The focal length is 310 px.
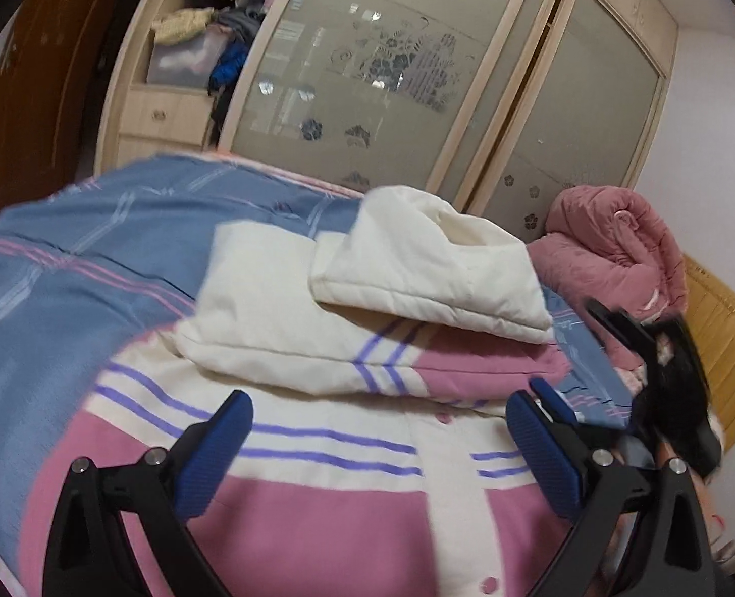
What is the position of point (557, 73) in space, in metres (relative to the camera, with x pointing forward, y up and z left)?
(0.828, 0.919, -0.755)

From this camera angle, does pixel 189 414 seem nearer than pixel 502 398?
Yes

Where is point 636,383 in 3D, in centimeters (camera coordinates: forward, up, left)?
(60.9, -23.8, -76.1)

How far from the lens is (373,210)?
0.302 m

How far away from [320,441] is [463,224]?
0.790ft

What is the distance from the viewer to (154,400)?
152mm

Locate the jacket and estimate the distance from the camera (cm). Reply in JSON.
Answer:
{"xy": [327, 487], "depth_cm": 16.5}

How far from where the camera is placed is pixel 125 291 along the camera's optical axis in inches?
9.14

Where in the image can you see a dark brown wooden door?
[38,98]

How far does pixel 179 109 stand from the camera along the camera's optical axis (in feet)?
2.756

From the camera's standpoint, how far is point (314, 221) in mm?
559

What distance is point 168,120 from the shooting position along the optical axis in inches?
33.59

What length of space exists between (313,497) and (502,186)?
4.089ft

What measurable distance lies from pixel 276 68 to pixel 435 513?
115.9 centimetres

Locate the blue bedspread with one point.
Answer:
(74,295)

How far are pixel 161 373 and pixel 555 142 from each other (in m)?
1.421

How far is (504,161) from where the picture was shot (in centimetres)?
104.8

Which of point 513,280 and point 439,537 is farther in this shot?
point 513,280

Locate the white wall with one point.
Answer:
(720, 109)

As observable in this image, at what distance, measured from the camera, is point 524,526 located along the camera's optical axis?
17.8 centimetres

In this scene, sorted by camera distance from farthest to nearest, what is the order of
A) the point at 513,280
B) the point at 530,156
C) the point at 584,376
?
the point at 530,156 > the point at 584,376 > the point at 513,280
